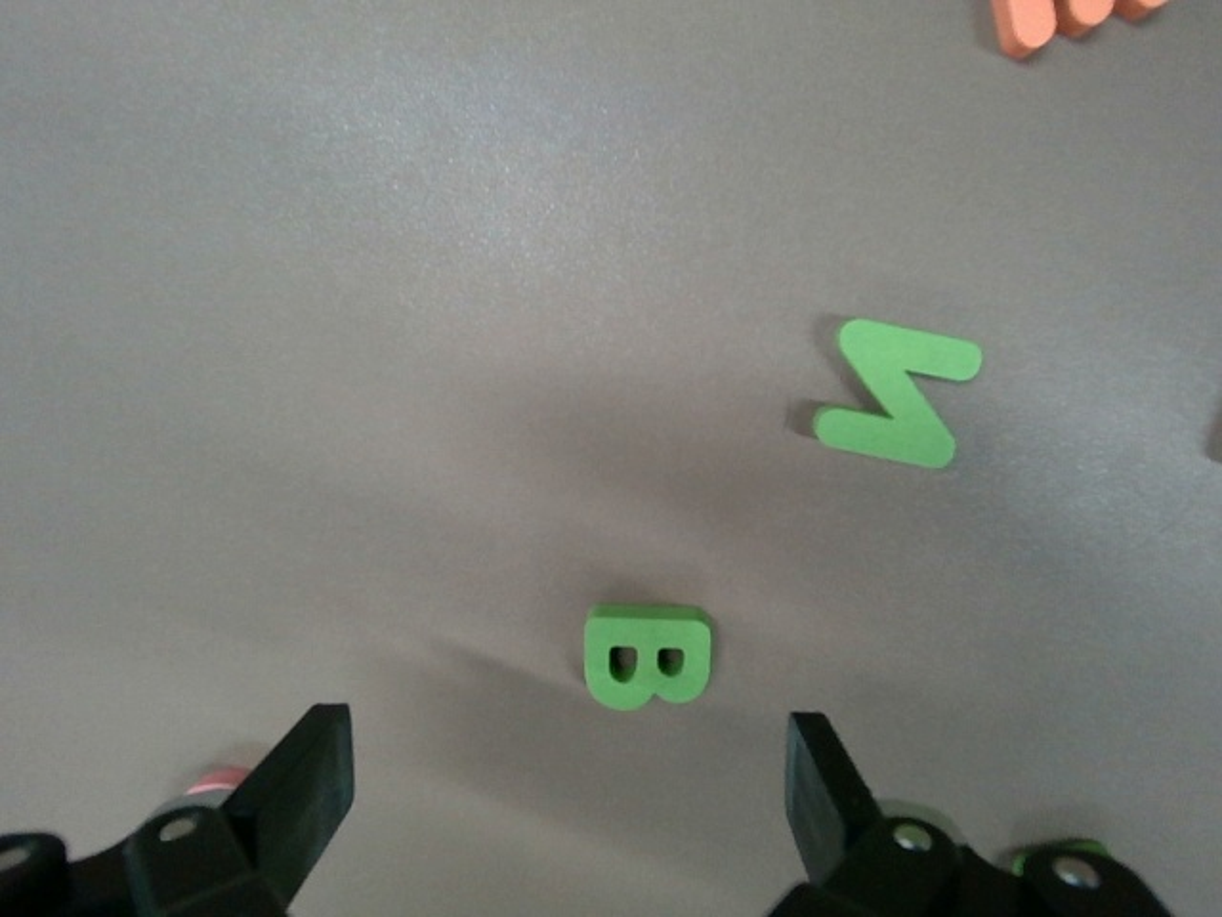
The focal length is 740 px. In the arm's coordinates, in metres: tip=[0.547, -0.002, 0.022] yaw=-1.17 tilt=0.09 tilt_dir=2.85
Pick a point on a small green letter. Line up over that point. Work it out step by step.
Small green letter: pixel (646, 650)
Where the gripper would land: (584, 686)
Offset right in the picture ≈ 0.017 m
Offset up in the picture ≈ 0.014 m
Picture right, in the arm's axes = (cos(yaw), sin(yaw)) = (cos(-1.17), sin(-1.17)) = (0.390, -0.921)
Picture up, in the arm's axes = (-sin(yaw), cos(yaw)) = (0.921, 0.390)
Move = offset right × picture right + offset up × picture up = 0.017 × (0.390, -0.921) + 0.014 × (0.921, 0.390) = (0.020, -0.010) m
Target = tip + move = (0.547, -0.002) + (0.020, -0.010) = (0.567, -0.012) m
Distance to move = √(0.020² + (-0.010)²) = 0.022 m
Lined up before the move (within 0.02 m)? 0.022 ≥ 0.02, so no
